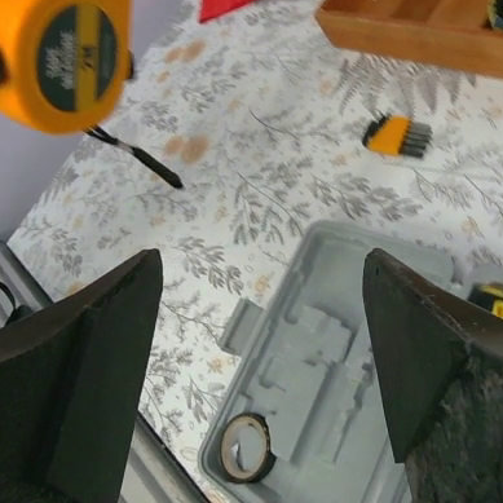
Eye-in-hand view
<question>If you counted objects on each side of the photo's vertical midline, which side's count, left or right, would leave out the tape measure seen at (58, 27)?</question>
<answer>right</answer>
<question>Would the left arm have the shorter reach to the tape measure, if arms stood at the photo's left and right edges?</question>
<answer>yes</answer>
